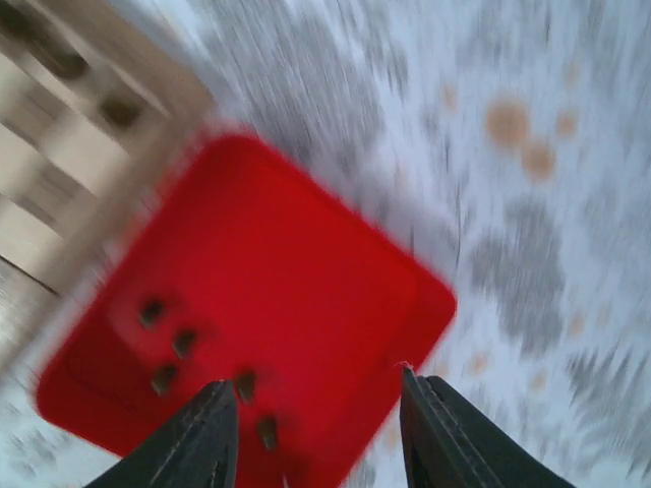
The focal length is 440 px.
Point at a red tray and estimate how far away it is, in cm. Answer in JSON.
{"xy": [312, 254], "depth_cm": 30.2}
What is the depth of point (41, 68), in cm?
23.2
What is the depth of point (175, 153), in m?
0.252
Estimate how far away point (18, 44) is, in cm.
22.8
